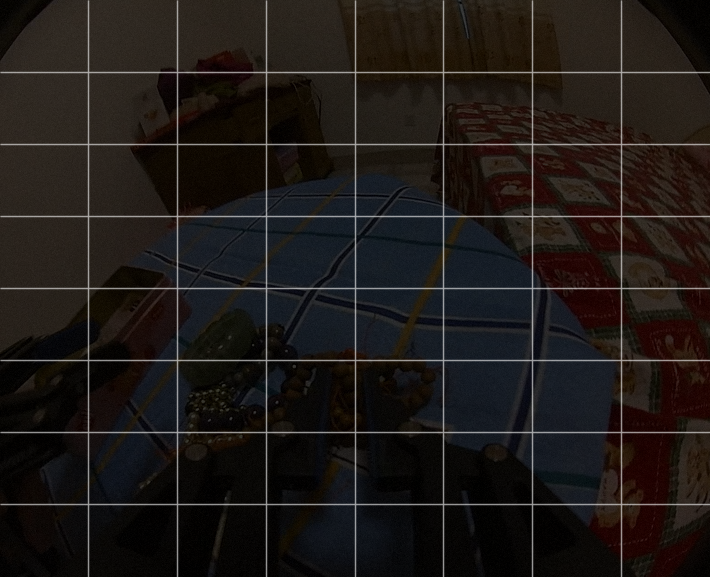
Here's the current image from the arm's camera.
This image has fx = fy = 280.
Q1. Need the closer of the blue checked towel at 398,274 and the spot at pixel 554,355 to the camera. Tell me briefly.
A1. The spot at pixel 554,355 is nearer.

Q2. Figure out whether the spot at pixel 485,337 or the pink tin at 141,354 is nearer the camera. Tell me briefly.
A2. The spot at pixel 485,337 is closer.

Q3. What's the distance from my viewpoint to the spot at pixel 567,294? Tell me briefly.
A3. 177 mm, roughly.

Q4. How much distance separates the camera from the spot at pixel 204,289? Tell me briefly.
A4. Close to 258 mm.

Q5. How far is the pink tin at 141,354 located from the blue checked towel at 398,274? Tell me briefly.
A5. The distance is about 226 mm.

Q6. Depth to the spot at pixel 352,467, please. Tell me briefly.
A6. Roughly 117 mm from the viewpoint.

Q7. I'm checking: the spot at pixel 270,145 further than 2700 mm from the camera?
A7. No

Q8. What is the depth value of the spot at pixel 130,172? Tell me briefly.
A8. Around 971 mm.

